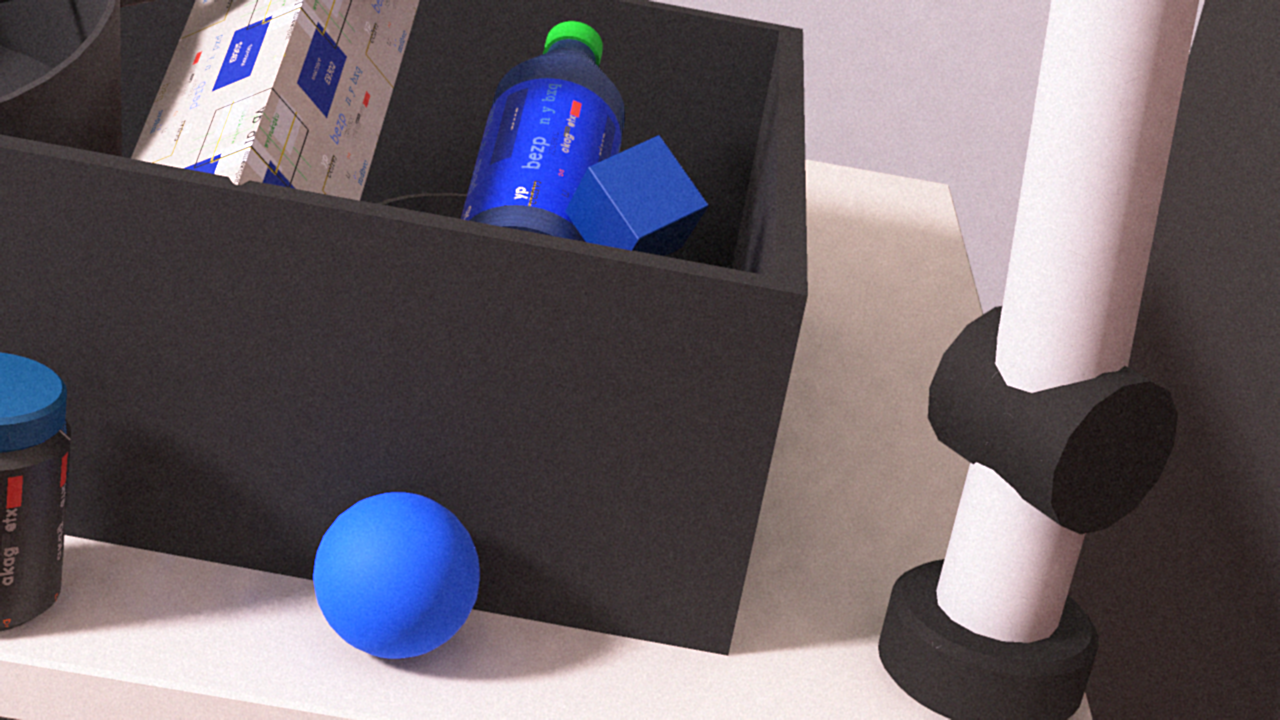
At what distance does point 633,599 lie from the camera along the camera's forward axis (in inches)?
35.46

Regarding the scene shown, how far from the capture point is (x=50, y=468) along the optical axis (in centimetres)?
81.2

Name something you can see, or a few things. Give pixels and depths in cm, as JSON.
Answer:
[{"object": "ball", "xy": [396, 575], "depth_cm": 82.6}]

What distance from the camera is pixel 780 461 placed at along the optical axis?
1.086 meters

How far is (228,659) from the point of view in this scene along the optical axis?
2.767ft

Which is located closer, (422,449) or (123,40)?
(422,449)

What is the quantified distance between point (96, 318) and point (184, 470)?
0.245 feet

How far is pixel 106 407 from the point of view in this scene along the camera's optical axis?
88.0cm

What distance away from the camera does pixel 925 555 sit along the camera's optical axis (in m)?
1.021

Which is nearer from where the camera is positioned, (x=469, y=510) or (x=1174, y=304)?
(x=469, y=510)

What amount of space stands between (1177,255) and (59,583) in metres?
0.858

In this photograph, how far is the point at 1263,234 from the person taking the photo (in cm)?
126.5

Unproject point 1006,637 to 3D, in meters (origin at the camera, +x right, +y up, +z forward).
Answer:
(0.154, -0.116, 0.890)

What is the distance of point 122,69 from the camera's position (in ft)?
4.023

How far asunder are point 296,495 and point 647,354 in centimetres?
16.3

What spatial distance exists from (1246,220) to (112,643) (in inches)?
30.28

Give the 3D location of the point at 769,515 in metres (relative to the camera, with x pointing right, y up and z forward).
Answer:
(0.063, -0.076, 1.031)

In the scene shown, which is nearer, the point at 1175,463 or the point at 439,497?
the point at 439,497
